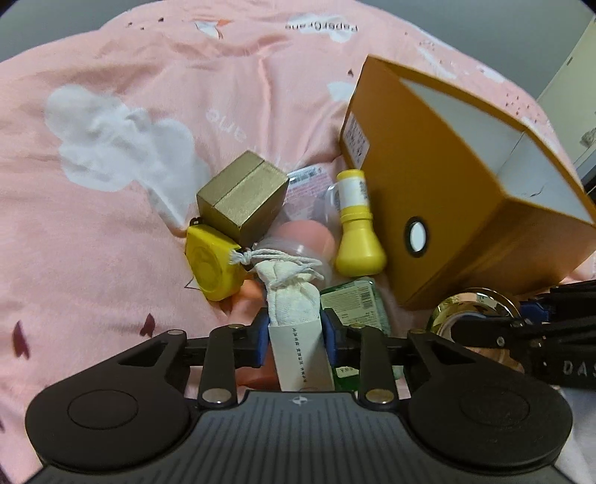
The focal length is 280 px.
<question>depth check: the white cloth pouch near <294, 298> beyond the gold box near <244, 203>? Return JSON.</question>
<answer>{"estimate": false}</answer>
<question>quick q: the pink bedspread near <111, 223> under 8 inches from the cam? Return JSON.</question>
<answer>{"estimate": true}</answer>
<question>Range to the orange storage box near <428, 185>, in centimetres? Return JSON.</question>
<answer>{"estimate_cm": 15.9}</answer>
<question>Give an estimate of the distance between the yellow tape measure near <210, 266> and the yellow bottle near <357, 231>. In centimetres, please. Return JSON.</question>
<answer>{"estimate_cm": 11.1}</answer>
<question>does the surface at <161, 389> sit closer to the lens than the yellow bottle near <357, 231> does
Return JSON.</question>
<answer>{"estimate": true}</answer>
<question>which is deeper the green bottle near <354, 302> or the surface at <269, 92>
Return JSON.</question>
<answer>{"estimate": "surface at <269, 92>"}</answer>
